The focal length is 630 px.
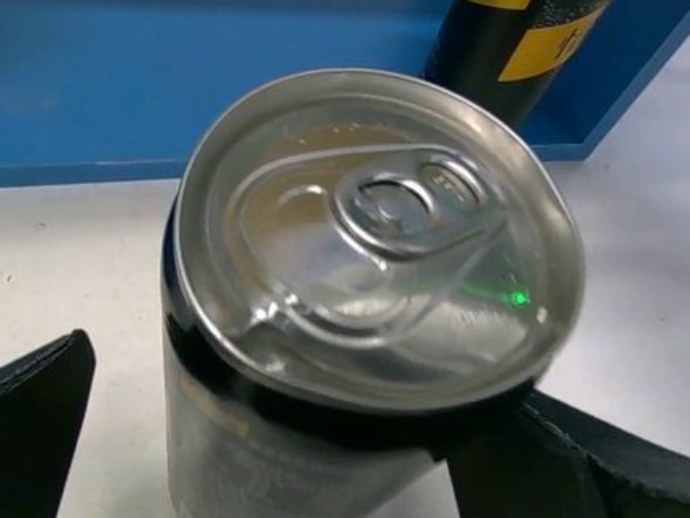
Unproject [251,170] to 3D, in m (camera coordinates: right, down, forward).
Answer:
(-0.012, -0.012, 0.082)

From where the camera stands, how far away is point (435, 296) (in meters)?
0.078

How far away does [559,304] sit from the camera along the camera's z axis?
3.28 inches

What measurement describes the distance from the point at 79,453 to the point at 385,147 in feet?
0.508

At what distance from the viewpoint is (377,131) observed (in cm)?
9.1

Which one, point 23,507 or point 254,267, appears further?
point 23,507

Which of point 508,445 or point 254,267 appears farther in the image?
point 508,445

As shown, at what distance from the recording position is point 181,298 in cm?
7.2

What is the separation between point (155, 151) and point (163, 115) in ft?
0.072

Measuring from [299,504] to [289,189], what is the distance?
0.171ft

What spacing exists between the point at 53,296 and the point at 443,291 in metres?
0.182

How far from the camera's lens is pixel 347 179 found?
0.275 ft

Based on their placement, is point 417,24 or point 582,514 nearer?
point 582,514

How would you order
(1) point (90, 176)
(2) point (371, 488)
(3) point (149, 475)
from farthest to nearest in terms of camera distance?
(1) point (90, 176) → (3) point (149, 475) → (2) point (371, 488)

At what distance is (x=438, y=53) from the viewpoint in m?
0.287

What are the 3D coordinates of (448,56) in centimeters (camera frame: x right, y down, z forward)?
(4.4, -8.8, 28.1)

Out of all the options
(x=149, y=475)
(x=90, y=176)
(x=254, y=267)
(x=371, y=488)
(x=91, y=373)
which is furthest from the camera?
(x=90, y=176)

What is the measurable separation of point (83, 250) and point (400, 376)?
7.61 inches

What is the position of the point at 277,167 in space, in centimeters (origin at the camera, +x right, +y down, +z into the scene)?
(-0.9, -1.2, 8.3)

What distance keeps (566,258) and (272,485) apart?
0.054m

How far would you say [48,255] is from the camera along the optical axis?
0.227 metres

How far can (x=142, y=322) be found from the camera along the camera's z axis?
222 millimetres

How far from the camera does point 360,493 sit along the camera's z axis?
0.315 feet
